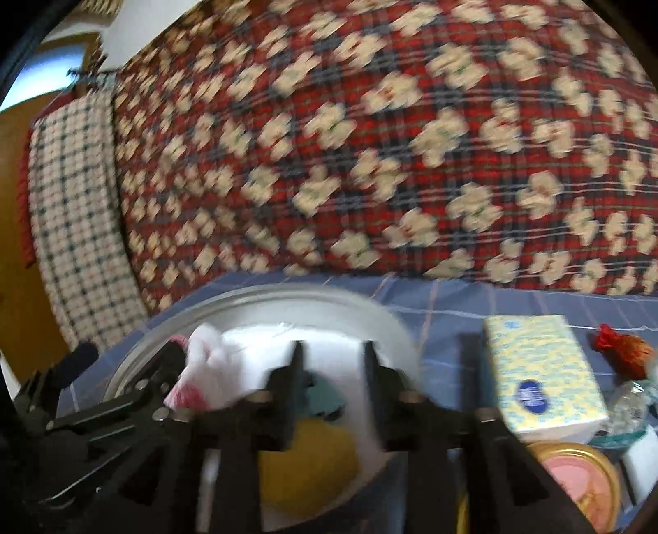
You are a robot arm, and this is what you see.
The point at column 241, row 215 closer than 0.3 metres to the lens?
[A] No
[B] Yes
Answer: [A]
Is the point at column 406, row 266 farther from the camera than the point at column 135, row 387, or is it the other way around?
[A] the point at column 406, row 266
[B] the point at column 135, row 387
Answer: [A]
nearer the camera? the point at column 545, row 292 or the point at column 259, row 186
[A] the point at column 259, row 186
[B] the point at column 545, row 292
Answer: [B]
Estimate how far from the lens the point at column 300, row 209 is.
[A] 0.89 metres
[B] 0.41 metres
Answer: [B]
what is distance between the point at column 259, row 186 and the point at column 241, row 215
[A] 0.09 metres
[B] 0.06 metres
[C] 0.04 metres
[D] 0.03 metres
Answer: [A]
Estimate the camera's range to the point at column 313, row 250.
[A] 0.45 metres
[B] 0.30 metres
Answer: [A]
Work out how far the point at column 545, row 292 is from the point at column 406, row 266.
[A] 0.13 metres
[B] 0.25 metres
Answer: [B]
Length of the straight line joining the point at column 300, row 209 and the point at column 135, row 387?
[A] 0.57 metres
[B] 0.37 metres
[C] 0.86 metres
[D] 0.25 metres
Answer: [B]
